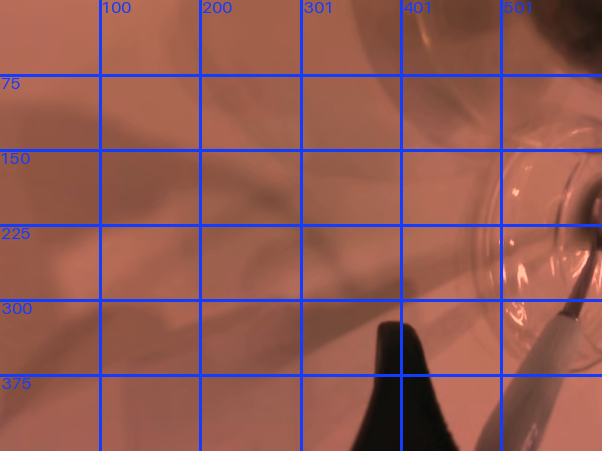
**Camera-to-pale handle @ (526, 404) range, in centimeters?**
13.1

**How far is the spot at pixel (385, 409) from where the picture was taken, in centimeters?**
9.1

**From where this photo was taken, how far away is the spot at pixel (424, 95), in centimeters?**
18.2

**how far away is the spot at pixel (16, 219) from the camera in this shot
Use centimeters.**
12.5

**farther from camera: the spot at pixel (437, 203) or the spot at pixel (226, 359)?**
spot at pixel (437, 203)

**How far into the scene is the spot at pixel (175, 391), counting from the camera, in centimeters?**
14.4

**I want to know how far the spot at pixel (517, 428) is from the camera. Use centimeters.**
12.6

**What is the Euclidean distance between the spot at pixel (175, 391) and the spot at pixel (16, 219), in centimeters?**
5.5

